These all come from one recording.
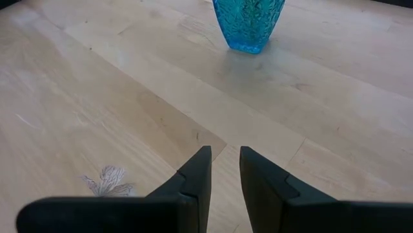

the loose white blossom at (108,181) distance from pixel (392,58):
31.7 cm
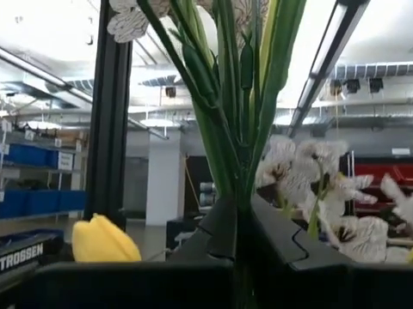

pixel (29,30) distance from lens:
266.0 cm
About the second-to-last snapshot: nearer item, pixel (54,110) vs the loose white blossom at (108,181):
The loose white blossom at (108,181)
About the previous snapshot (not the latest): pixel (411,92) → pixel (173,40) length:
27.6 cm
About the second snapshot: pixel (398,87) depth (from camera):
390.2 cm
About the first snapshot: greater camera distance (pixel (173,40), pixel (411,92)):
Pixel (173,40)
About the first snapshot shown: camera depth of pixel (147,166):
18.7 cm
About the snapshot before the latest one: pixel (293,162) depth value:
17.4 cm
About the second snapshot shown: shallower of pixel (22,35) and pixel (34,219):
Pixel (22,35)
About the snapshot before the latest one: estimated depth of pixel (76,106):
24.1 cm
